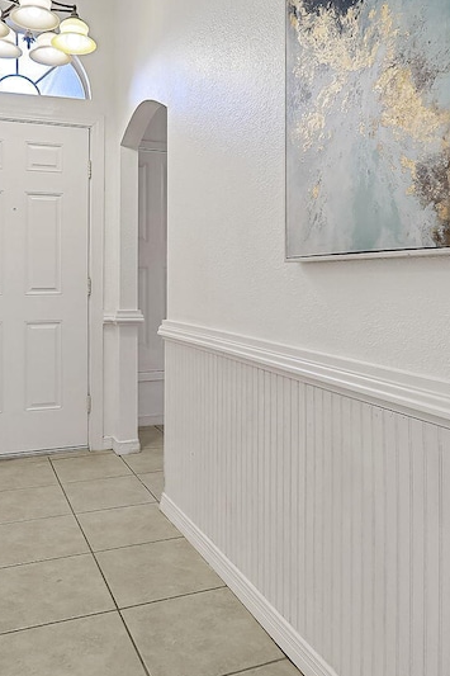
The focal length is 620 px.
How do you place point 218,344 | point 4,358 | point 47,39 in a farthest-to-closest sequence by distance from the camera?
point 4,358 > point 47,39 > point 218,344

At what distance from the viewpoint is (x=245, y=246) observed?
7.06 ft

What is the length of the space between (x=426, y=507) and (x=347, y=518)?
303 millimetres

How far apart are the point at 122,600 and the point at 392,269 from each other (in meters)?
1.48

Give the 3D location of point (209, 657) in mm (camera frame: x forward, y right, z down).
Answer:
(1870, -46, 911)

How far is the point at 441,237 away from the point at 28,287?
2971mm

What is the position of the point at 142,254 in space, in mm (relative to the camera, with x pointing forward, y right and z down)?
(4471, -601, -616)

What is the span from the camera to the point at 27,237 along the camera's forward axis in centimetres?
370

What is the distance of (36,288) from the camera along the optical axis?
375 centimetres

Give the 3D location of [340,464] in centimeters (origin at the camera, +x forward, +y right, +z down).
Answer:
(162, 29, 32)

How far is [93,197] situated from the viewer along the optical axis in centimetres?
382

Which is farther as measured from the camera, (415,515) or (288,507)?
(288,507)

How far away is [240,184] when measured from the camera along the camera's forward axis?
85.8 inches

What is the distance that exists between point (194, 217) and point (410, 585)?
5.50ft

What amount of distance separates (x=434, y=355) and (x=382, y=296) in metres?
0.21

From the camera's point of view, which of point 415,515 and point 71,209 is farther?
point 71,209

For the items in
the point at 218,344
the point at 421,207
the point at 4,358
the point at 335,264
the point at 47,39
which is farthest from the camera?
the point at 4,358

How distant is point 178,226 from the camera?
2806 millimetres

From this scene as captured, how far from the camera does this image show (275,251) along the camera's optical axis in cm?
194

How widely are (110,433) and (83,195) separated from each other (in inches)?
58.9

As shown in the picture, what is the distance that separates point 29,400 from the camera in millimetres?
3793

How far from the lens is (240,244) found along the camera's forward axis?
2190 mm
